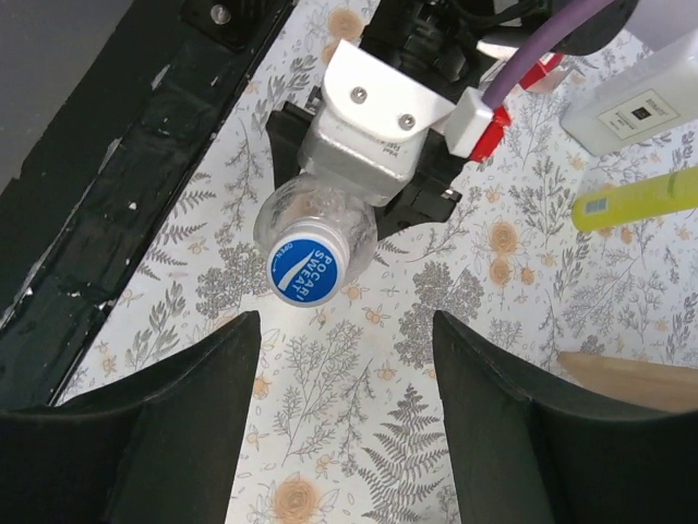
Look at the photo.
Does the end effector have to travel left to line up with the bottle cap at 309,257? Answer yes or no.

Yes.

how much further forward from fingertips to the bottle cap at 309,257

1.9 cm.

